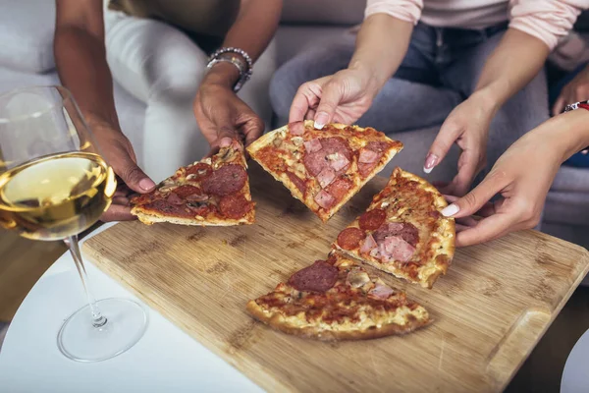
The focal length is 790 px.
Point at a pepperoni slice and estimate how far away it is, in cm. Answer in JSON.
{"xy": [315, 277], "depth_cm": 76.4}
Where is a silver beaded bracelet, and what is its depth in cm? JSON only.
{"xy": [236, 62], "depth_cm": 113.8}
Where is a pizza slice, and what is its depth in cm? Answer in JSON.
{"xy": [337, 304], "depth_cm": 73.1}
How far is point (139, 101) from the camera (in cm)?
137.3
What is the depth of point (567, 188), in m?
1.08
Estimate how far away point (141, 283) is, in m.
0.78
